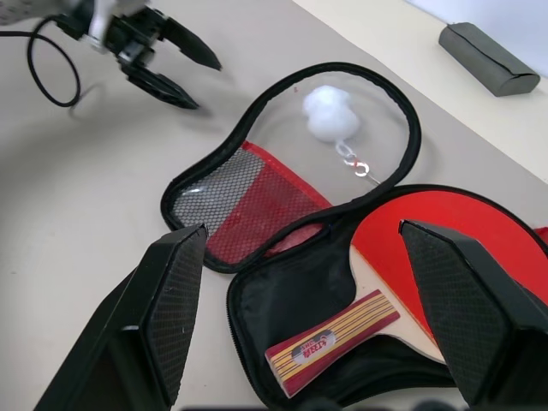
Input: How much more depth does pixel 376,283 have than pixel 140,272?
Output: 17 centimeters.
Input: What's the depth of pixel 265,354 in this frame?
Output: 21 centimeters.
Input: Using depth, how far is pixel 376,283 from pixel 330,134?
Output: 19 centimeters.
